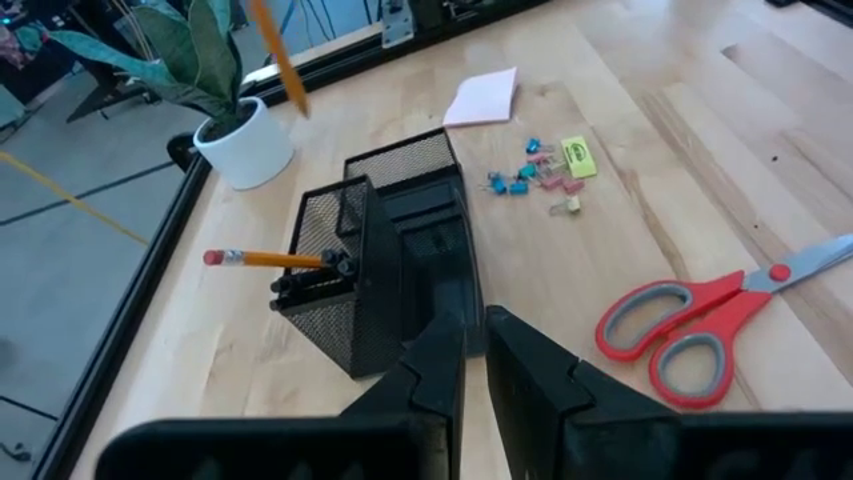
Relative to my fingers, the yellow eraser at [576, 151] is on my right.
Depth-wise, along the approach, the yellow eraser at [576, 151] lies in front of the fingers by 29.5 centimeters.
